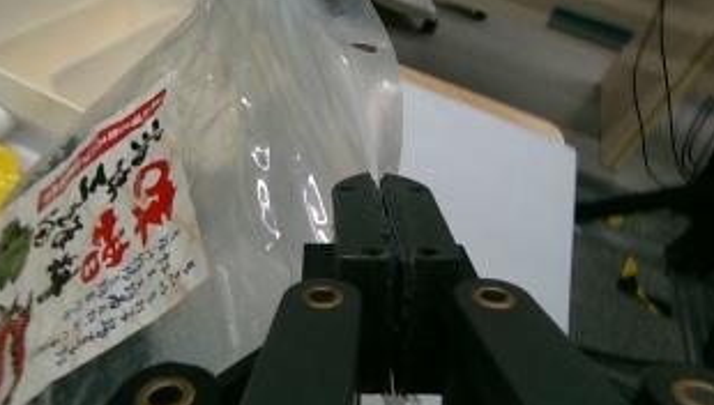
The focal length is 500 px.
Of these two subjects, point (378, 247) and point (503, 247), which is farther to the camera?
point (503, 247)

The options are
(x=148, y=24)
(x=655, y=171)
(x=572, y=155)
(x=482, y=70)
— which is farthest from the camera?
(x=482, y=70)

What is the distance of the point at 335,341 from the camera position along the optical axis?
0.205 feet

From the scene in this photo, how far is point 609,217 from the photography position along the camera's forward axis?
1.296 metres

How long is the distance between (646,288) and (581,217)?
224 millimetres

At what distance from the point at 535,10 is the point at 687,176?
659 millimetres

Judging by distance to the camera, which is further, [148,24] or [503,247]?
[148,24]

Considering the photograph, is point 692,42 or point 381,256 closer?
point 381,256

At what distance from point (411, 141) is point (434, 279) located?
368mm

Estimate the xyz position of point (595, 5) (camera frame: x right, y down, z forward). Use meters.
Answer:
(0.618, -0.513, 1.306)

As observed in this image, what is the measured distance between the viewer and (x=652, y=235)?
4.618ft

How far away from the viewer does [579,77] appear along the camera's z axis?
1917 mm

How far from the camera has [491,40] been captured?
78.09 inches

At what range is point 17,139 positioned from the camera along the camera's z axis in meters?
0.341

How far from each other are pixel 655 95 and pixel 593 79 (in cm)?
59.5

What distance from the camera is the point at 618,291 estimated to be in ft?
4.084

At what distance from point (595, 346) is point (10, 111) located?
1.156 metres

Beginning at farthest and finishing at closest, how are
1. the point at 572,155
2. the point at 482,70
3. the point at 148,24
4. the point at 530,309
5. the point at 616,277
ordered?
1. the point at 482,70
2. the point at 616,277
3. the point at 572,155
4. the point at 148,24
5. the point at 530,309

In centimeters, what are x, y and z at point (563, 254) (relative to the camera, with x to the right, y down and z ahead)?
(15.6, 3.9, 38.8)

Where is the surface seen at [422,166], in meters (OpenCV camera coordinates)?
(0.054, -0.030, 0.421)

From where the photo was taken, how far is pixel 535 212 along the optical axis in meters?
0.414

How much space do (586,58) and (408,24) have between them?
744mm

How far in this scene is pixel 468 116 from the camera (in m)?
0.490
